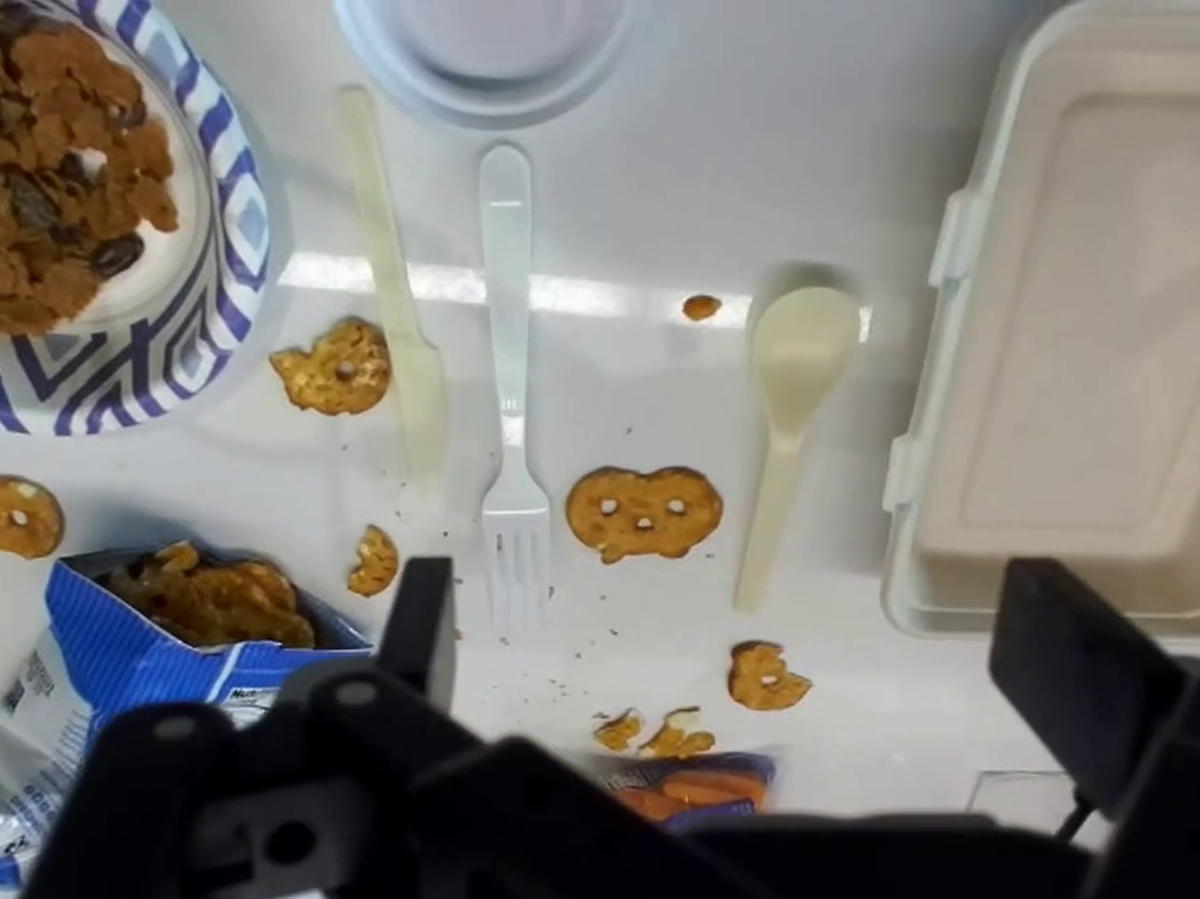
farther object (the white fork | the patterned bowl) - The white fork.
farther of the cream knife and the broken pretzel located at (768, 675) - The broken pretzel.
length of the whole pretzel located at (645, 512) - 6.2 centimetres.
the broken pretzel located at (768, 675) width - 3.3 centimetres.
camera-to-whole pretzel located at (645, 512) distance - 39.7 centimetres.
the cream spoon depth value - 36.5 centimetres.
